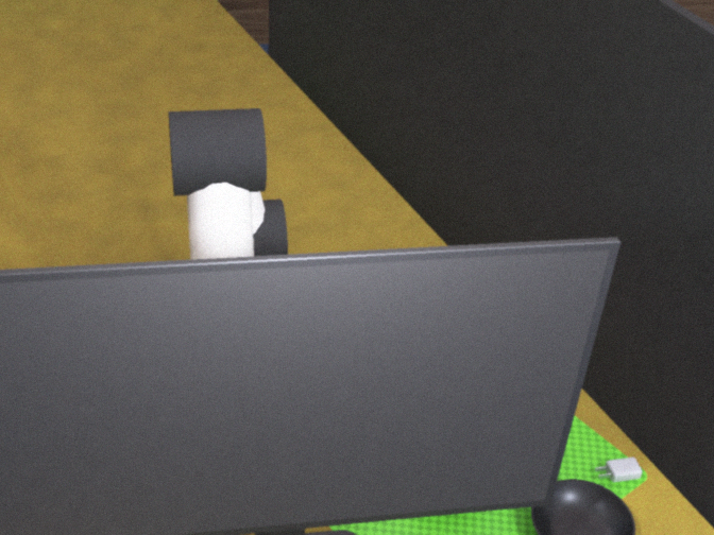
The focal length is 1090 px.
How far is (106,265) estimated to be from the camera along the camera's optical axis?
941mm

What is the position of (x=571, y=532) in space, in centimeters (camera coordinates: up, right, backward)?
(-33.7, 27.2, -138.6)

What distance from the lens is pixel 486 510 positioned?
1239 mm

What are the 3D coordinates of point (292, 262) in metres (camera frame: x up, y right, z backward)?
(0.004, -0.057, -0.966)

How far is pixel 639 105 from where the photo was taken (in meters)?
1.721

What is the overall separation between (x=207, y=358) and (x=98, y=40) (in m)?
1.489

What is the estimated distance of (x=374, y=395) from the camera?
1.089m

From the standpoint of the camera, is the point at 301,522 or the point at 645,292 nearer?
the point at 301,522

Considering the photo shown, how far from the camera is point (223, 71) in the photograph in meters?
2.262

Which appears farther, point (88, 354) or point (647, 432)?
point (647, 432)

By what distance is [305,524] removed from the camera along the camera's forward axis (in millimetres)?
1203

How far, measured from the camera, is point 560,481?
141.9 centimetres

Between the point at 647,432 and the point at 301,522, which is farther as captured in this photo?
the point at 647,432

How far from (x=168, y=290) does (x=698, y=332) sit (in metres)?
1.053

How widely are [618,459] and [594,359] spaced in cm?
55.0

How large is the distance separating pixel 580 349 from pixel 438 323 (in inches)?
6.30

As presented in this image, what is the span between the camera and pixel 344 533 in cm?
135.7
